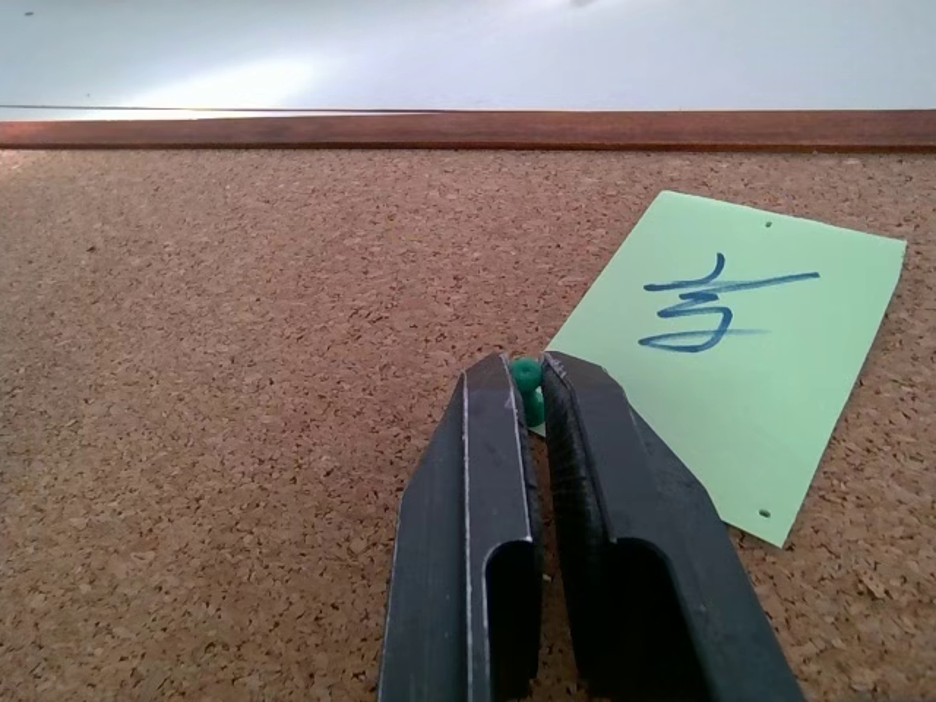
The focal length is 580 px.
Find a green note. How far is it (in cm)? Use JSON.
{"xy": [731, 353], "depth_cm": 11.1}
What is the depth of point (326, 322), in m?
0.135
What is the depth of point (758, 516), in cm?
9.0
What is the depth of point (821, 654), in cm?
7.7
